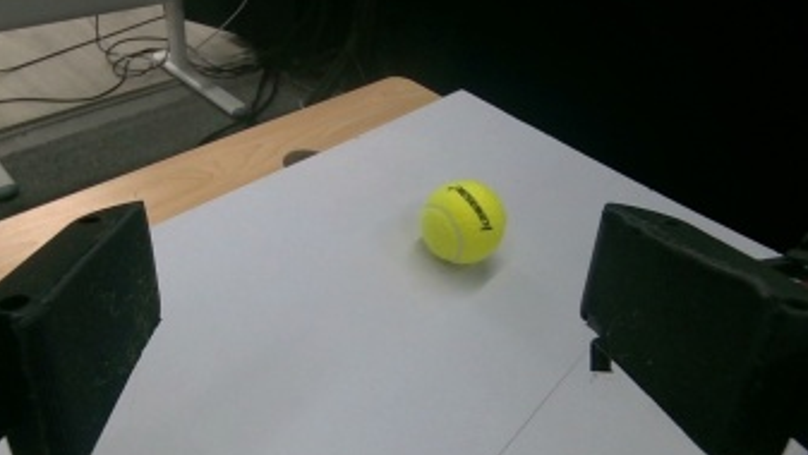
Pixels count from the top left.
the yellow Kawasaki tennis ball @ (463, 216) real width:
6.3 centimeters.
the yellow Kawasaki tennis ball @ (463, 216) distance from lens:
38.6 centimeters.
